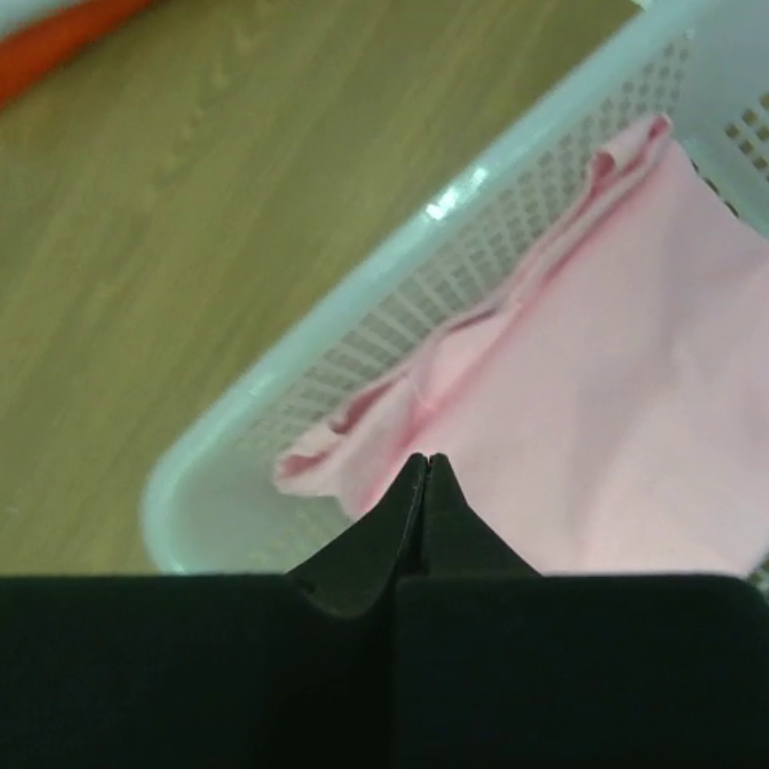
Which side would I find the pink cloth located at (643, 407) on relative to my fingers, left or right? right
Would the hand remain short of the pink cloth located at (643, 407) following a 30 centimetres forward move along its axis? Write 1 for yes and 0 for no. 0
